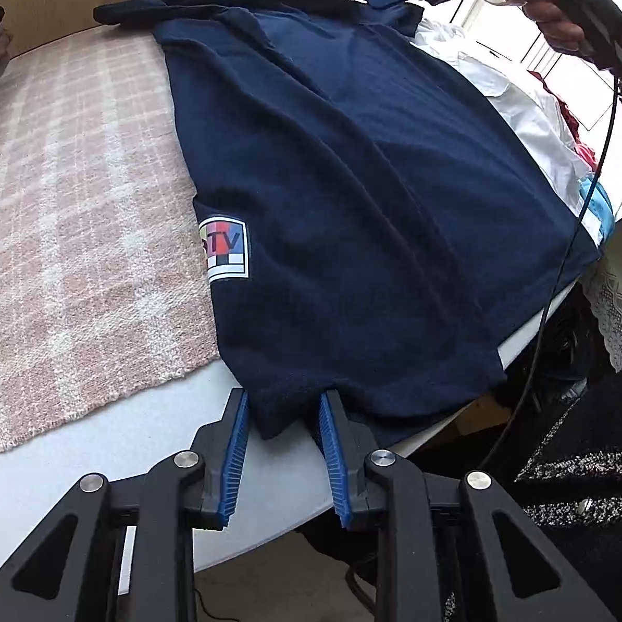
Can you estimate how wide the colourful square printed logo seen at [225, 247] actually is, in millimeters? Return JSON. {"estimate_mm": 20}
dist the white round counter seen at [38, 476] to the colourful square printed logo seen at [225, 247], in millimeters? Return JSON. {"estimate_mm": 135}
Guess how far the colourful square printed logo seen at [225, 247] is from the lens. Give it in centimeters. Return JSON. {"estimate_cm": 13.6}
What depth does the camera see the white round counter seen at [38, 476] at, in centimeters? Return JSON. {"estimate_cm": 9.4}
